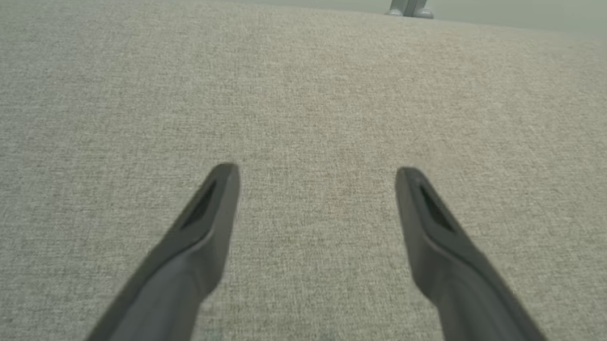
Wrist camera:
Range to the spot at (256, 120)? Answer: Its depth is about 8.6 inches.
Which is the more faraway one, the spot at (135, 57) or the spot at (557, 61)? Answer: The spot at (557, 61), it's more distant.
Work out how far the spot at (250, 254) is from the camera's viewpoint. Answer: Its depth is about 6.5 inches.
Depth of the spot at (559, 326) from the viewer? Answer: That's 6.4 inches.
